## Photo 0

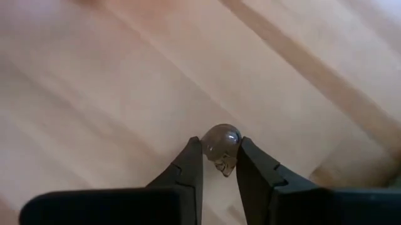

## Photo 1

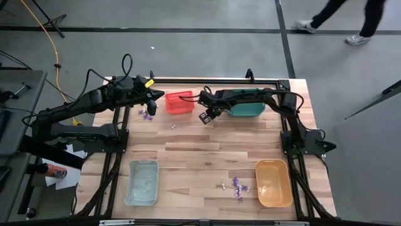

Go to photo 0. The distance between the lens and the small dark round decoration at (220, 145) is 10.2 cm.
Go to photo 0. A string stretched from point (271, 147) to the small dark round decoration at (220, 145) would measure 3.5 cm.
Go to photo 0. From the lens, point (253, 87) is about 11.6 cm away.
